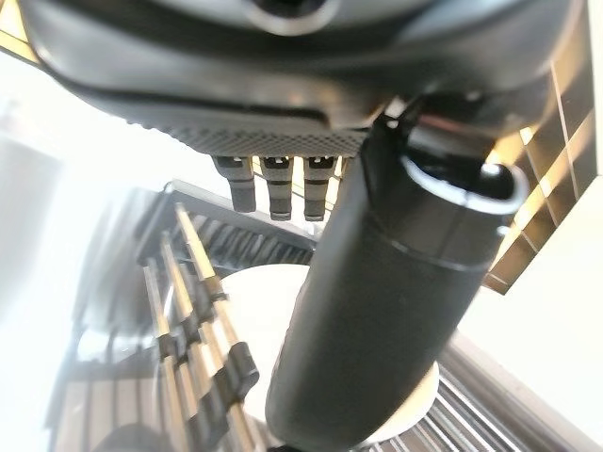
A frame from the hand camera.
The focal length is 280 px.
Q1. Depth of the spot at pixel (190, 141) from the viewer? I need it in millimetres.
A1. Depth: 66 millimetres.

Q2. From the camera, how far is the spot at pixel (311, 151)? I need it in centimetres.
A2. Estimated at 7.2 centimetres.

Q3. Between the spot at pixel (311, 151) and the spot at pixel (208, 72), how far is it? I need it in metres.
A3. They're about 0.033 metres apart.

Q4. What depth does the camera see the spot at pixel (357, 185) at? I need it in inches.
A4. Maybe 2.4 inches.

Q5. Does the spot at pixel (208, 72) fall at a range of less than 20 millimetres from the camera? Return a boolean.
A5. False

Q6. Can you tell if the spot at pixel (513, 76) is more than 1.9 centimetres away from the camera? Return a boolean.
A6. True

